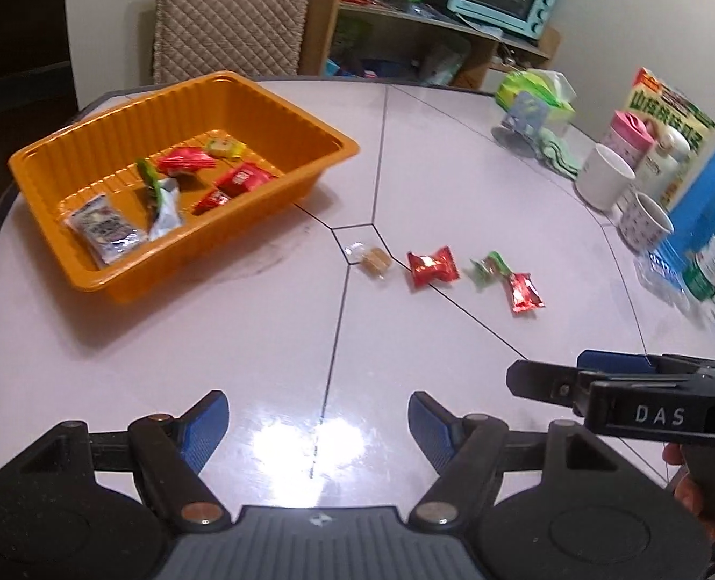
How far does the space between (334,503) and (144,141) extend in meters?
0.393

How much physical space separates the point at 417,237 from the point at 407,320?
0.107 meters

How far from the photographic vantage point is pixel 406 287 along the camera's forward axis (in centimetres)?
36.0

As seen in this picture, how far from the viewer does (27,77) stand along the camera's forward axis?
5.762ft

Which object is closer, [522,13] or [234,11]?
[234,11]

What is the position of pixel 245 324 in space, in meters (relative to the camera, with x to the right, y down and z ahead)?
(-0.085, 0.026, 0.296)

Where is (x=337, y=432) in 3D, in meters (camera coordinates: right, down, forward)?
(-0.012, 0.098, 0.264)

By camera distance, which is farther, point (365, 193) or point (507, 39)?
point (507, 39)

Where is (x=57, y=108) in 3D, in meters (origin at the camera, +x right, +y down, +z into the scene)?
(-1.626, -1.036, 1.580)

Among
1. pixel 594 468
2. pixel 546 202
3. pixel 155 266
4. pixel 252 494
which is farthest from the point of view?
pixel 546 202

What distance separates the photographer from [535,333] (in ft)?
1.209

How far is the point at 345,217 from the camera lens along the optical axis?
39.8cm

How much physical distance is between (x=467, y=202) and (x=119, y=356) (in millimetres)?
409

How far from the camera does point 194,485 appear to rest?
6.5 cm

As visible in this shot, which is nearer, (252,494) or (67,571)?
(67,571)

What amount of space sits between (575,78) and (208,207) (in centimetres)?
145.9

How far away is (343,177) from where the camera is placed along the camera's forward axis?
43.8 cm

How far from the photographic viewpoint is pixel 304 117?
0.374 m

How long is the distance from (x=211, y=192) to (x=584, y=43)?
4.782 ft

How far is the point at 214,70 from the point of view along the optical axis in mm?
993

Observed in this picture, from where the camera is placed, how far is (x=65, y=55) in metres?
1.815

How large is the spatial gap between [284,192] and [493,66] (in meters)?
1.223

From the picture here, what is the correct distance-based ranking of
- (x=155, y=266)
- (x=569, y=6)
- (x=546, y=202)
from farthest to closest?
(x=569, y=6) > (x=546, y=202) > (x=155, y=266)
